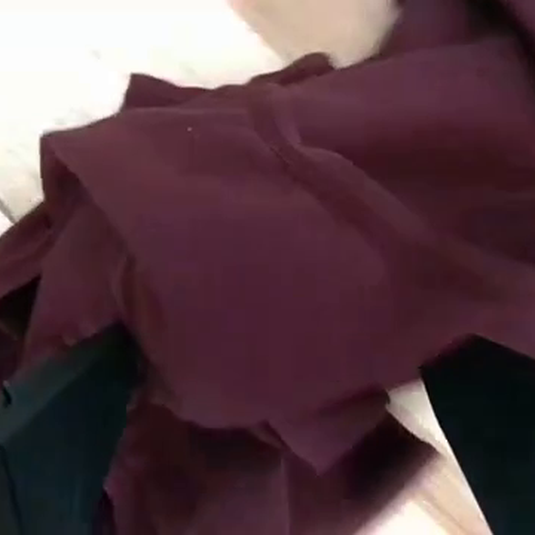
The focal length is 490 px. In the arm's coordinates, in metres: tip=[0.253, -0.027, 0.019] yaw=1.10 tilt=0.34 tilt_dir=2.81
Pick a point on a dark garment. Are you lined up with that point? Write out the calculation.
Dark garment: pixel (320, 217)
Spot straight below the gripper: (288, 349)
Error right in the picture ≈ 0.006 m
Error up in the picture ≈ 0.029 m
Picture right, in the arm's axes = (cos(yaw), sin(yaw)) = (cos(1.10), sin(1.10)) = (0.454, 0.891)
Picture up, in the arm's axes = (-sin(yaw), cos(yaw)) = (-0.891, 0.454)
Move = error right * picture right + error up * picture up = 0.006 * (0.454, 0.891) + 0.029 * (-0.891, 0.454) = (-0.023, 0.019) m
Target = tip + move = (0.253, -0.027) + (-0.023, 0.019) = (0.230, -0.008) m
Distance to move = sqrt((-0.023)^2 + 0.019^2) = 0.030 m
Lined up (within 0.02 m)? 0.030 >= 0.02, so no
